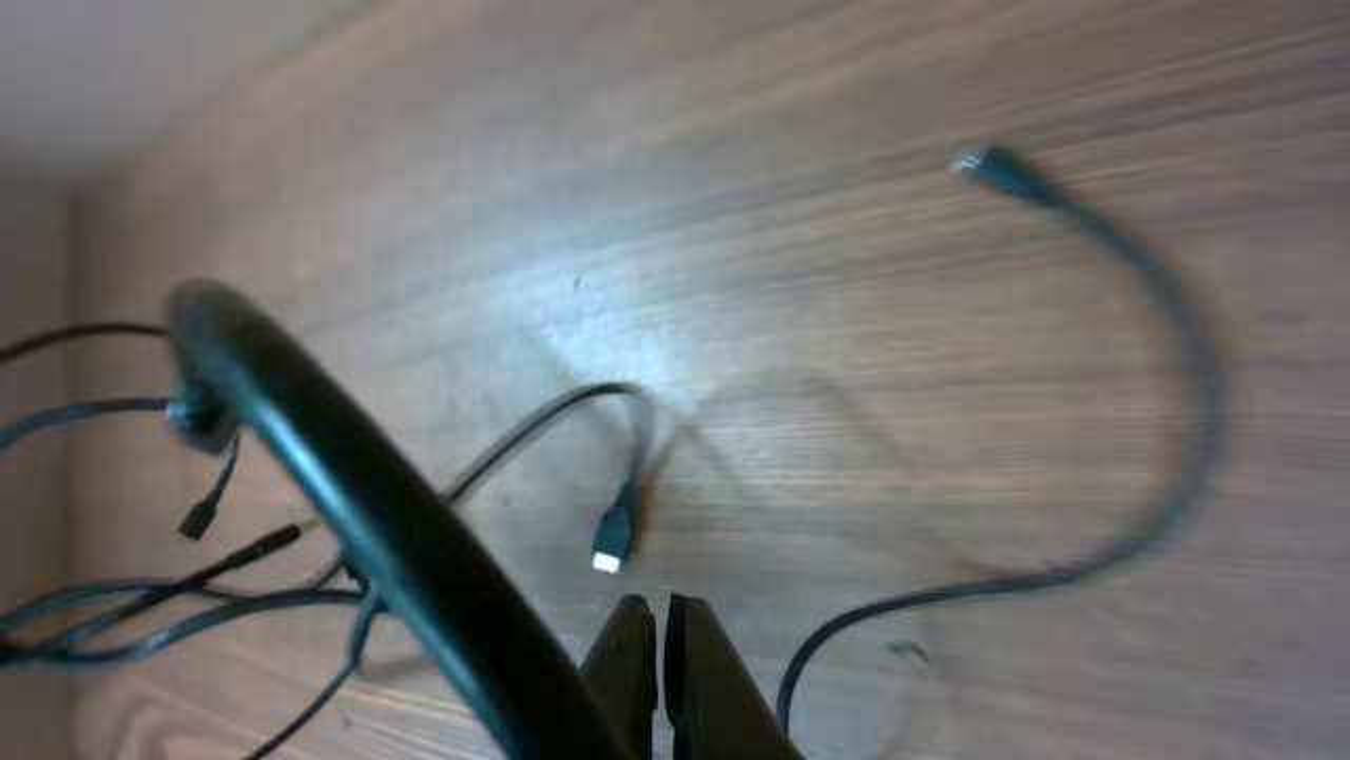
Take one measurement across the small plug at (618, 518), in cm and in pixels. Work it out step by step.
Actual span ≈ 5.5 cm
Edge pixels: (606, 572), (628, 481)
Apparent span = √((628 − 606)² + (572 − 481)²) = 94 px
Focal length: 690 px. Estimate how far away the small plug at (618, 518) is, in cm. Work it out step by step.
Depth = focal length × actual span ÷ apparent span = 690 × 5.5 ÷ 94 = 40.4 cm
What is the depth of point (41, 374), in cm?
77.1
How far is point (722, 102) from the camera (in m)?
0.374
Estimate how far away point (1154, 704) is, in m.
0.269
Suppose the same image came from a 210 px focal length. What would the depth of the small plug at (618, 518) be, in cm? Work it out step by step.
Depth = focal length × actual span ÷ apparent span = 210 × 5.5 ÷ 94 = 12.3 cm
